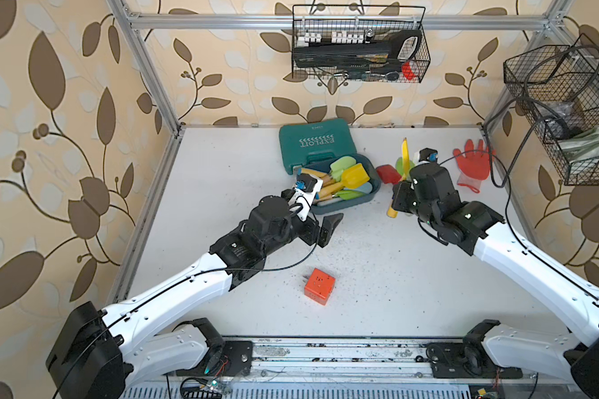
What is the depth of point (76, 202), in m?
0.770
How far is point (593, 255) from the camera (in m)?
0.812
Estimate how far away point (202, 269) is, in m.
0.526
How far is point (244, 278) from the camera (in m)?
0.565
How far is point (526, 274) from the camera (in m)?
0.477
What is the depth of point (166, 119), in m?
1.211
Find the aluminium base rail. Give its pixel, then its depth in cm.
(348, 359), 76.3 cm
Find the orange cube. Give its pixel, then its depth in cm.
(319, 287), 80.8 cm
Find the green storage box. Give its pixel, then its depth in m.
(309, 144), 1.108 m
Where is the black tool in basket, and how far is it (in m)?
(390, 50), 0.821 m
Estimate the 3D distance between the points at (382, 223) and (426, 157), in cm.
34.2
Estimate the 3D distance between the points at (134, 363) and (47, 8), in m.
0.707
